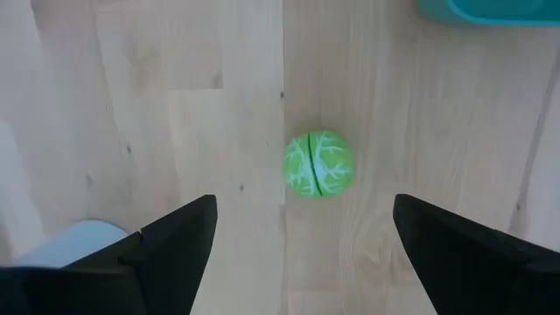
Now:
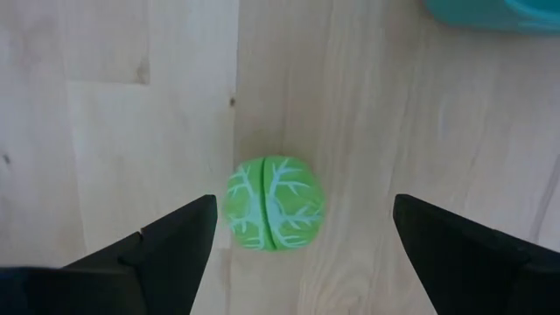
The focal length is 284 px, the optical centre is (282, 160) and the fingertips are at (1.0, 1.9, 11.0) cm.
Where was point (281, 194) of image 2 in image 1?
[324, 155]
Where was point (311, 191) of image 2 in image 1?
[344, 152]
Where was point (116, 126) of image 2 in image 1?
[201, 119]
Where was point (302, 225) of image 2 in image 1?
[339, 176]
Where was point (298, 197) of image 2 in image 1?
[336, 156]
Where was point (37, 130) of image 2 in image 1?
[148, 127]
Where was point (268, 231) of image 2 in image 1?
[316, 182]
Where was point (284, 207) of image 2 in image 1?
[326, 164]
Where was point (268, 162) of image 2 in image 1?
[312, 134]
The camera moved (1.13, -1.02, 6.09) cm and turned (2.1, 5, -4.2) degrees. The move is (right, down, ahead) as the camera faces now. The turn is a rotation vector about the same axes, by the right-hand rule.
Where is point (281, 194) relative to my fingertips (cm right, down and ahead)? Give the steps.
In image 1: (324, 155)
Lens distortion: small
Corrected for the turn = (324, 155) rotated by (-2.1, -5, 4.2) degrees = (299, 168)
Parallax in y = 168 − 194 = -26 px
Pixels from centre = 168 − 160 = 8 px
Depth = (focal length × move down − pixels from centre × move ahead) / parallax = (284 × (-1.02) − 8 × 6.09) / (-26) = (-289.68 − 48.72) / (-26) = -338.4 / (-26) = 13.0 cm
Right of the camera = (x − centre x) × depth / focal length = (281 − 282) × 13.0 / 284 = 0.0 cm
Down from the camera = (y − centre y) × depth / focal length = (194 − 160) × 13.0 / 284 = 1.6 cm
Offset = (right, down, depth) − fingertips = (0.0, 1.6, 13.0) − (1.0, 1.9, 11.0) = (-1.0, -0.3, 2.0) cm
Between the fingers? no
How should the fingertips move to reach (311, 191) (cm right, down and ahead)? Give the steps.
In image 1: (344, 152)
Lens distortion: small
Corrected for the turn = (344, 152) rotated by (-2.1, -5, 4.2) degrees = (319, 166)
Parallax in y = 166 − 191 = -25 px
Pixels from centre = 166 − 160 = 6 px
Depth = (focal length × move down − pixels from centre × move ahead) / parallax = (284 × (-1.02) − 6 × 6.09) / (-25) = (-289.68 − 36.54) / (-25) = -326.22 / (-25) = 13.0 cm
Right of the camera = (x − centre x) × depth / focal length = (311 − 282) × 13.0 / 284 = 1.3 cm
Down from the camera = (y − centre y) × depth / focal length = (191 − 160) × 13.0 / 284 = 1.4 cm
Offset = (right, down, depth) − fingertips = (1.3, 1.4, 13.0) − (1.0, 1.9, 11.0) = (0.3, -0.5, 2.0) cm
Between the fingers? no
